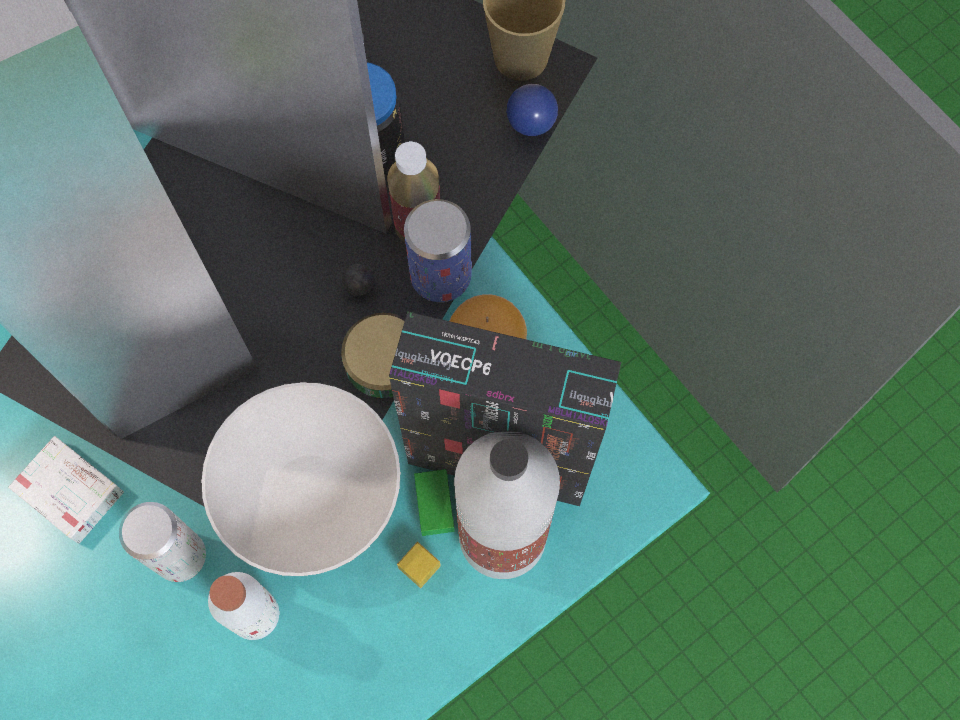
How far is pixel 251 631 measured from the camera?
3.901 feet

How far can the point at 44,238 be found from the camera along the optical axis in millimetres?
914

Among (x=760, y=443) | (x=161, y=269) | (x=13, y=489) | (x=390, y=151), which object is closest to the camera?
(x=161, y=269)

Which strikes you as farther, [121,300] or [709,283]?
[709,283]

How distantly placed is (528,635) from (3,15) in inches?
30.04

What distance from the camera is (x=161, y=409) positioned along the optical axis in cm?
129.5

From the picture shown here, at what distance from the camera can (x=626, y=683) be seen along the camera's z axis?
2.056m

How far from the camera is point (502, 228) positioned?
2320 millimetres

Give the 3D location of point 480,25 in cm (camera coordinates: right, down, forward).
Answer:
(0.1, -38.8, 146.9)

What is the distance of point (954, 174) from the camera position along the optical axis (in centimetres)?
120.4

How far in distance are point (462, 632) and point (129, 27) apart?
2.166 feet

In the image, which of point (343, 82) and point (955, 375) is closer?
point (343, 82)

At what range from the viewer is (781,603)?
6.883 feet

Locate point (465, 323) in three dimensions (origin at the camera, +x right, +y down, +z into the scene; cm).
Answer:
(-1.5, -3.7, 127.4)

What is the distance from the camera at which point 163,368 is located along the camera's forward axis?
1.211 metres

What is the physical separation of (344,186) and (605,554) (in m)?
0.461

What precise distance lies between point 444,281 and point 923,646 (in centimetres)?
122.1
